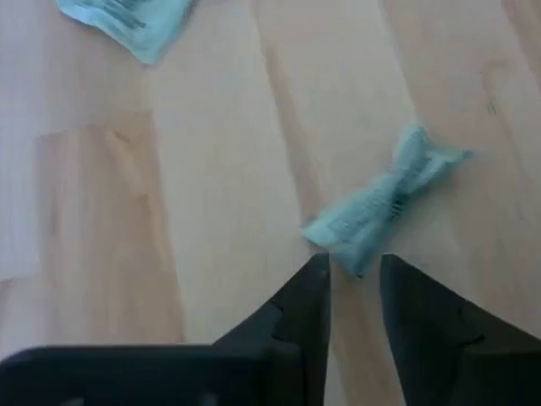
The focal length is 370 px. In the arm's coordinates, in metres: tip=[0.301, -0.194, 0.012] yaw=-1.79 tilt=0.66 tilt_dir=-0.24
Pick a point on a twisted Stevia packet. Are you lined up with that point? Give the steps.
Twisted Stevia packet: pixel (386, 200)
Where the gripper would land, going straight down: (356, 270)
Error right in the picture ≈ 0.010 m
Error up in the picture ≈ 0.022 m
Picture right, in the arm's axes = (cos(yaw), sin(yaw)) = (cos(-1.79), sin(-1.79)) = (-0.217, -0.976)
Picture up, in the arm's axes = (-sin(yaw), cos(yaw)) = (0.976, -0.217)
Move = error right × picture right + error up × picture up = 0.010 × (-0.217, -0.976) + 0.022 × (0.976, -0.217) = (0.019, -0.015) m
Target = tip + move = (0.301, -0.194) + (0.019, -0.015) = (0.320, -0.209) m
Length of the move = √(0.019² + (-0.015)²) = 0.024 m
Lined up (within 0.02 m)? 0.024 ≥ 0.02, so no
